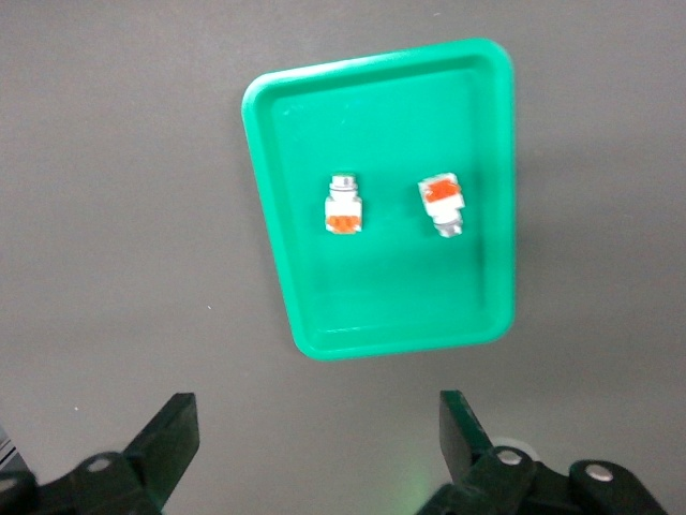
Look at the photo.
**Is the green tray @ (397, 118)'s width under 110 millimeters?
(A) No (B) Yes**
(A)

